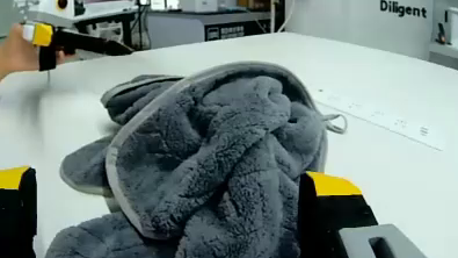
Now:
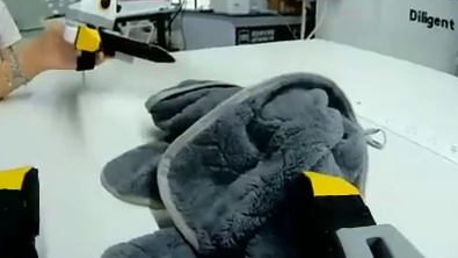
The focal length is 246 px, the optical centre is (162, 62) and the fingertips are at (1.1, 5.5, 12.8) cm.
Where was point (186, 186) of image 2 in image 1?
[132, 172]
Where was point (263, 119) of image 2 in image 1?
[204, 105]
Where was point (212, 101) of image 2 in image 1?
[158, 92]
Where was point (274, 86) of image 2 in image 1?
[218, 75]
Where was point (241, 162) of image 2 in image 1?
[183, 147]
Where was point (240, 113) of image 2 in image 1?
[180, 101]
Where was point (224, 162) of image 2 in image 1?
[166, 148]
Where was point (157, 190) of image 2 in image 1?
[106, 177]
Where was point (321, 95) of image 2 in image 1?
[265, 81]
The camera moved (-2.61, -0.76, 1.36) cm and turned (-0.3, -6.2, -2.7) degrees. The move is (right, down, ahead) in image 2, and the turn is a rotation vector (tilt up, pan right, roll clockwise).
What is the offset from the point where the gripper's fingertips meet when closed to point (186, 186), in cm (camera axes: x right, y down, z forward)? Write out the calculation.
In image 1: (132, 172)
Lens distortion: too large to triangulate
Estimated depth ~ 16.9 cm
Right of the camera ~ 1.8 cm
Down from the camera ~ 9.3 cm
Offset = (right, down, depth) - fingertips = (1.8, 9.3, 16.9) - (1.1, 5.5, 12.8) = (0.7, 3.8, 4.1) cm
Between the fingers? no
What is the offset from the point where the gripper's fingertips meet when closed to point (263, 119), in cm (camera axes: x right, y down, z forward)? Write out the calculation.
In image 1: (204, 105)
Lens distortion: too large to triangulate
Estimated depth ~ 17.6 cm
Right of the camera ~ 7.8 cm
Down from the camera ~ 4.4 cm
Offset = (right, down, depth) - fingertips = (7.8, 4.4, 17.6) - (1.1, 5.5, 12.8) = (6.7, -1.1, 4.8) cm
Between the fingers? no
